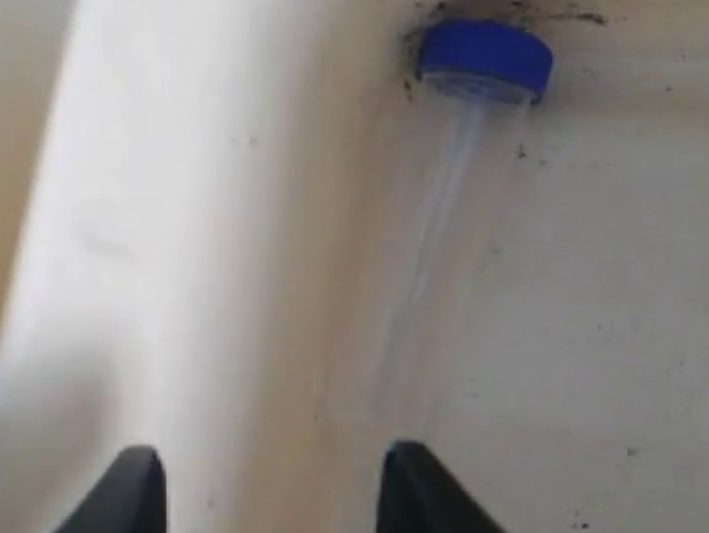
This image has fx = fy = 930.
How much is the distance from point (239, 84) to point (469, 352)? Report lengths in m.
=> 0.113 metres.
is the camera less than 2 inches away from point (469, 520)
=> Nope.
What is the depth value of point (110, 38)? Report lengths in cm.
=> 14.0 centimetres.
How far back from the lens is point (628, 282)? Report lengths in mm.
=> 246 millimetres.
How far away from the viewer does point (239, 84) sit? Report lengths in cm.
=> 17.4 centimetres.
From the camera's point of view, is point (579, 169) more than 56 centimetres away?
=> Nope.
